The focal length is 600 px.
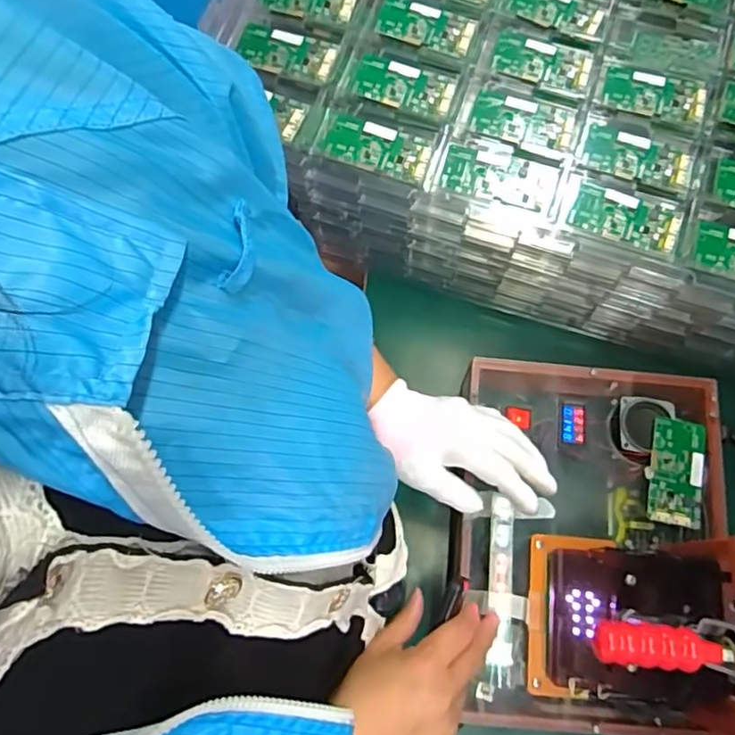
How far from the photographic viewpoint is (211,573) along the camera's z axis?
0.223 meters

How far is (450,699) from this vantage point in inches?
15.48

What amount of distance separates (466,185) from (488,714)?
445 millimetres

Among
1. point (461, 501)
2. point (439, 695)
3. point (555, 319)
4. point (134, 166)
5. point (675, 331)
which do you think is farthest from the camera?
point (555, 319)

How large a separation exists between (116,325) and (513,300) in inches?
19.82

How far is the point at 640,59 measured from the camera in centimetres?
56.0

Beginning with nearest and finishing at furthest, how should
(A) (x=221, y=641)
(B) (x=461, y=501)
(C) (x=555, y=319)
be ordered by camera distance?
(A) (x=221, y=641)
(B) (x=461, y=501)
(C) (x=555, y=319)

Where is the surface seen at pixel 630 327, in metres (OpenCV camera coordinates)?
(0.267, -0.040, 0.592)

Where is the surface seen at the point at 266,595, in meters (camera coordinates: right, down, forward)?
(-0.040, 0.091, 0.243)

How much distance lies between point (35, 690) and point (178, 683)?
0.144ft

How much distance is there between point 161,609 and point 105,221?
131mm

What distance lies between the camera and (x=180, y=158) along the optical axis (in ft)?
0.726

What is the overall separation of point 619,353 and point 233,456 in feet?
1.740

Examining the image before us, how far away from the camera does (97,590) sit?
0.196m

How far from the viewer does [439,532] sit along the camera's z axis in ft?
2.231

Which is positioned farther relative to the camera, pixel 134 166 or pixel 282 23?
pixel 282 23

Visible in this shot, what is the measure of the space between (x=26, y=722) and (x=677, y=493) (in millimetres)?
491

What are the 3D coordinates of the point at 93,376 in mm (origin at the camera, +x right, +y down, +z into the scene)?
(-75, 3, 172)

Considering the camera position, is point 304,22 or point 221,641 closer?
point 221,641

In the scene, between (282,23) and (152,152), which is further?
(282,23)

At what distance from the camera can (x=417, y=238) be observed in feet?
1.922

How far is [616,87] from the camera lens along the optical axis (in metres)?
0.554

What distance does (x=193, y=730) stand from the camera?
21.8 centimetres
